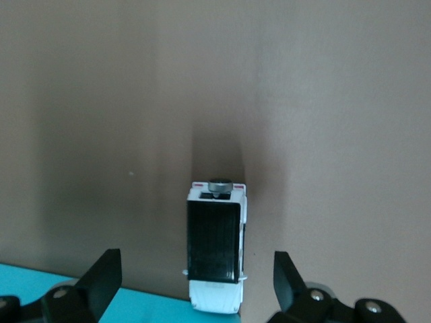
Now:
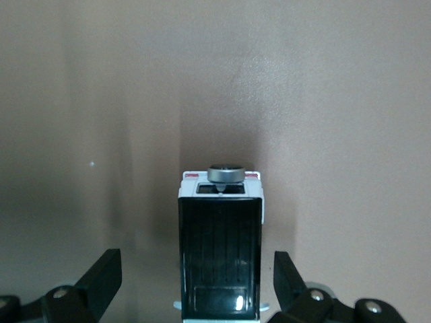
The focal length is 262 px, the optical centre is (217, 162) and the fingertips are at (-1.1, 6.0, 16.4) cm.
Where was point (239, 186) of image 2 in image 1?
[228, 194]
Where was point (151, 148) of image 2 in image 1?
[171, 163]
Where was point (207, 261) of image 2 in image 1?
[204, 242]
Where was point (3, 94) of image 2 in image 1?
[73, 125]
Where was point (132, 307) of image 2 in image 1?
[155, 269]
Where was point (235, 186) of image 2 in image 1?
[225, 194]
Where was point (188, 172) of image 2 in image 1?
[195, 183]
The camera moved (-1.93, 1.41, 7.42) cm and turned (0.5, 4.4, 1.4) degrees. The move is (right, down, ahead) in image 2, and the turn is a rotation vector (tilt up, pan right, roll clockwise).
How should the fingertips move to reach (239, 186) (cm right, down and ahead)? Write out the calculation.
Same point in image 1: (228, 194)
Lens distortion: small
With the camera's turn undone = (228, 194) rotated by (-0.5, -4.4, -1.4) degrees = (209, 196)
Shift in x = 209 - 239 = -30 px
Pixels from centre = 209 - 217 = -8 px
Depth = (focal length × move right - pixels from centre × move ahead) / shift = (262 × (-1.93) - (-8) × 7.42) / (-30) = (-505.66 - (-59.36)) / (-30) = -446.3 / (-30) = 14.9 cm
Right of the camera = (x - centre x) × depth / focal length = (239 - 217) × 14.9 / 262 = 1.3 cm
Down from the camera = (y - centre y) × depth / focal length = (186 - 162) × 14.9 / 262 = 1.4 cm
From the fingertips = (right, down, depth) - fingertips = (1.3, 1.4, 14.9) - (-1.1, 6.0, 16.4) = (2.4, -4.6, -1.5) cm
Would closing now pinch that exact spot? no
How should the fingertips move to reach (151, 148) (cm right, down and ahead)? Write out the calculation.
Same point in image 1: (171, 163)
Lens distortion: small
With the camera's turn undone = (171, 163) rotated by (-0.5, -4.4, -1.4) degrees = (150, 167)
Shift in y = 167 - 148 = 19 px
Pixels from centre = 167 - 162 = 5 px
Depth = (focal length × move down - pixels from centre × move ahead) / shift = (262 × 1.41 - 5 × 7.42) / 19 = (369.42 - 37.1) / 19 = 332.32 / 19 = 17.5 cm
Right of the camera = (x - centre x) × depth / focal length = (151 - 217) × 17.5 / 262 = -4.4 cm
Down from the camera = (y - centre y) × depth / focal length = (148 - 162) × 17.5 / 262 = -0.9 cm
From the fingertips = (right, down, depth) - fingertips = (-4.4, -0.9, 17.5) - (-1.1, 6.0, 16.4) = (-3.3, -6.9, 1.1) cm
Would closing now pinch that exact spot? no
